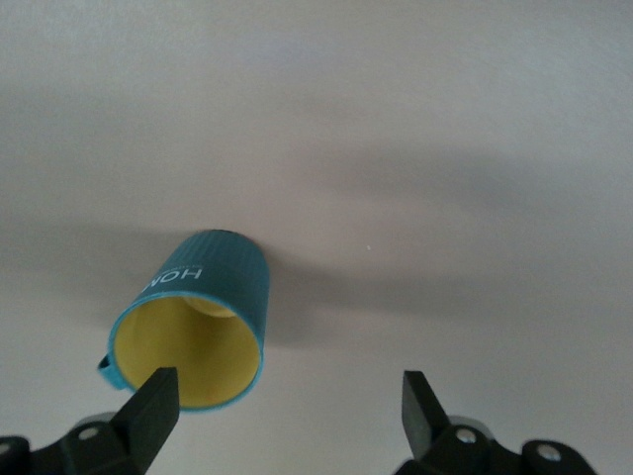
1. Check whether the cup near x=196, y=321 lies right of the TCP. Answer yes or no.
no
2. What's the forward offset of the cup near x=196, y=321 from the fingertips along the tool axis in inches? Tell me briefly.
About 5.0 inches along the axis.
